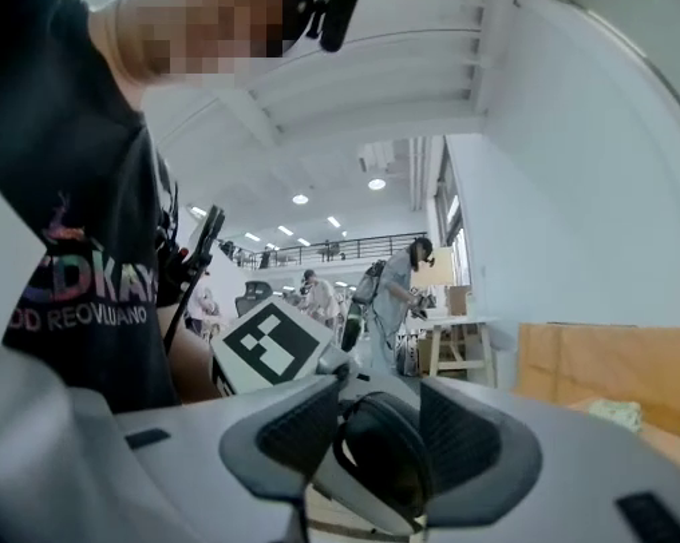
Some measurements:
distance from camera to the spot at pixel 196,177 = 6.6 ft.
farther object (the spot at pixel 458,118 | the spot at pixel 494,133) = The spot at pixel 458,118.
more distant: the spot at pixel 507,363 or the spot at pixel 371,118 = The spot at pixel 371,118.
